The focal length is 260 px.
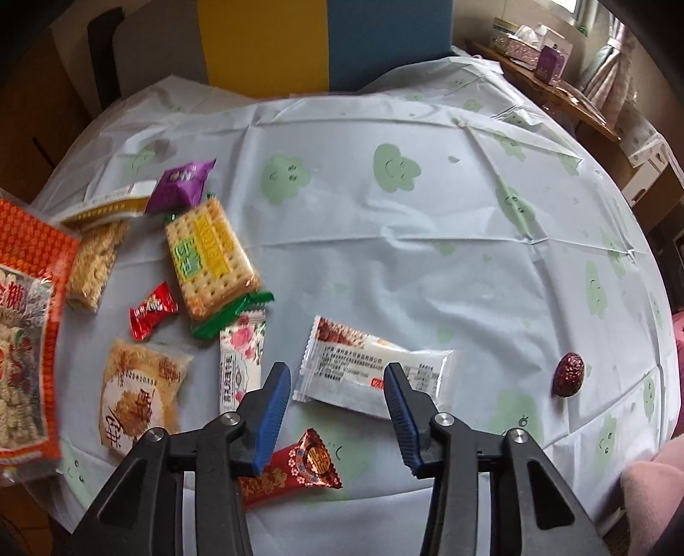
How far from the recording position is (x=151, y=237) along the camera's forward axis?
0.18m

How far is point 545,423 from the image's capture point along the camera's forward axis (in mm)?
123

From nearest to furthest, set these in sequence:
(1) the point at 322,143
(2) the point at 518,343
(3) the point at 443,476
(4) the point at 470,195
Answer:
(3) the point at 443,476 < (2) the point at 518,343 < (4) the point at 470,195 < (1) the point at 322,143

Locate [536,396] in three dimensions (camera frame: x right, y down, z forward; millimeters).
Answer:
(137, 67, 131)

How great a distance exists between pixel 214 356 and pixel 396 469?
12.6 cm

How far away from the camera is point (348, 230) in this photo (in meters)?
0.18

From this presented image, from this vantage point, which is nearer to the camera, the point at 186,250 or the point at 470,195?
the point at 186,250

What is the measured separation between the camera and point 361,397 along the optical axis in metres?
0.13

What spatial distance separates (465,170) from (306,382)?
0.23 m

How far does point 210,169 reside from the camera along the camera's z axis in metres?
0.19

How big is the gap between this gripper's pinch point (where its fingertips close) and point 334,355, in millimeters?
13

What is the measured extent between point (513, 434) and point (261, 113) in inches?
13.73

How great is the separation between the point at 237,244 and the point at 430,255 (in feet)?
0.43

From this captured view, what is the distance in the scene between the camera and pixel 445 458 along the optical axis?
6.3 cm

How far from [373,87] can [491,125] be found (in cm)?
48.7

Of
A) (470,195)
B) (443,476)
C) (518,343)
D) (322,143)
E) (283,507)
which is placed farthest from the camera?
(322,143)

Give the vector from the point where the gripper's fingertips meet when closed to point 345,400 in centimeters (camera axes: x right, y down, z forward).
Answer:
(0.4, 1.6, 0.1)

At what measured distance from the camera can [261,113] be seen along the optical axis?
243mm

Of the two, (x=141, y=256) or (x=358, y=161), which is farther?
(x=358, y=161)

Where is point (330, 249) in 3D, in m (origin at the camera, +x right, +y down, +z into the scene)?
(-0.004, -0.033, 0.175)

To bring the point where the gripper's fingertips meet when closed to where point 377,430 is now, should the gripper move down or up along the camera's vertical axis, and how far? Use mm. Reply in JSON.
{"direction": "down", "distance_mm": 36}

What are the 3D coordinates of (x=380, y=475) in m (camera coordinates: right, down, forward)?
(0.024, 0.098, 0.120)

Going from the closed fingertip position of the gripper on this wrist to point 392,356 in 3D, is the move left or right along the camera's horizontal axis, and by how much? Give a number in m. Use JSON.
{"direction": "right", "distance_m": 0.029}

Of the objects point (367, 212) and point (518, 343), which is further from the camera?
point (367, 212)

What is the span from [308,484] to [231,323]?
4.00 inches

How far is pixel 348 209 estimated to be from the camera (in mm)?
188

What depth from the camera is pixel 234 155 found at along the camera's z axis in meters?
0.21
